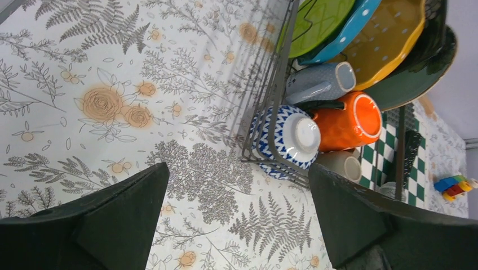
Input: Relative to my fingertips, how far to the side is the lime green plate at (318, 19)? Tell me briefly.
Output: Approximately 12.2 cm right.
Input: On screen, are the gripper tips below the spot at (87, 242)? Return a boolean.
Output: False.
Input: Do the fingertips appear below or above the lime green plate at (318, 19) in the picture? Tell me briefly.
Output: In the picture, the fingertips are below the lime green plate at (318, 19).
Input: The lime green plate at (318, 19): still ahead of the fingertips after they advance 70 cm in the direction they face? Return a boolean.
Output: False
